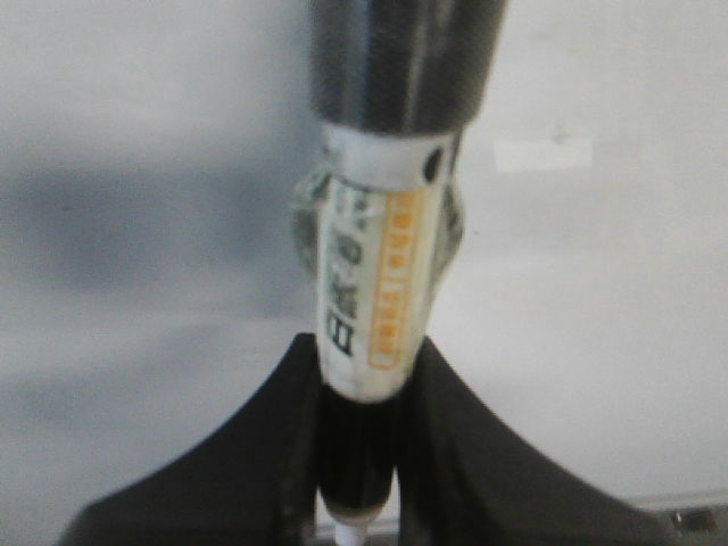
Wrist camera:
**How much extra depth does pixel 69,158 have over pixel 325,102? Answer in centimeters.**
3.8 cm behind.

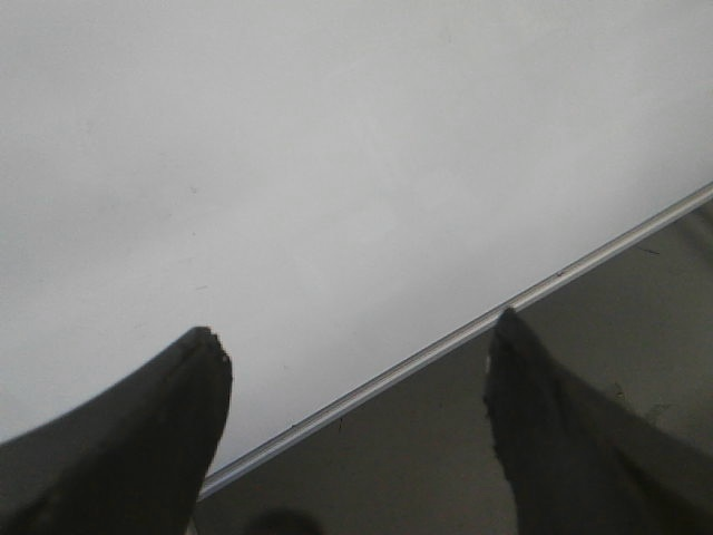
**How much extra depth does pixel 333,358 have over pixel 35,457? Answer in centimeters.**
36.9 cm behind.

